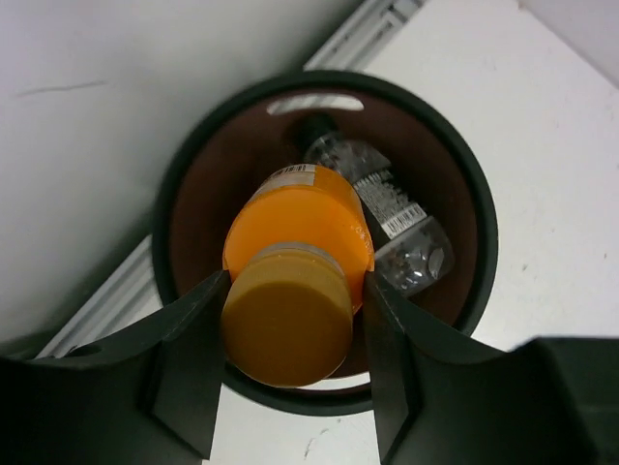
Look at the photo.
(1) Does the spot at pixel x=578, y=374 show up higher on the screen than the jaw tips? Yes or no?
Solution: No.
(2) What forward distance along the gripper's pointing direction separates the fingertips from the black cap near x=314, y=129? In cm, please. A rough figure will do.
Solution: 15cm in the pointing direction.
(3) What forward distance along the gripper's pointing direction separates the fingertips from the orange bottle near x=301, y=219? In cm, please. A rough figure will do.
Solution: 1cm in the pointing direction.
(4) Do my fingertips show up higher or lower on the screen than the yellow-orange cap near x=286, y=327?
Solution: The fingertips are higher in the image.
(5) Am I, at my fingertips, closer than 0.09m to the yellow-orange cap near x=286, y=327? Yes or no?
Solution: yes
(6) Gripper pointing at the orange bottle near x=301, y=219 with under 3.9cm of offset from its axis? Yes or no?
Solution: yes
